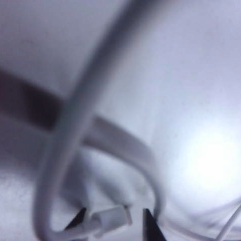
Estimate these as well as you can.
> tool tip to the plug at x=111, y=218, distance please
Roughly 12 millimeters.
